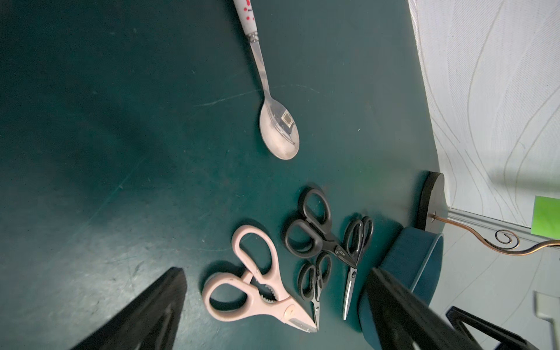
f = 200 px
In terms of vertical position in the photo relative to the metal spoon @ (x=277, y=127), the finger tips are further down.
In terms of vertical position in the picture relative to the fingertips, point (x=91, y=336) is further down.
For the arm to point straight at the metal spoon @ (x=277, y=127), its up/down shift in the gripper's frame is 4.4 centimeters up.
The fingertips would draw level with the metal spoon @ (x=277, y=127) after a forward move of 9.9 centimeters.
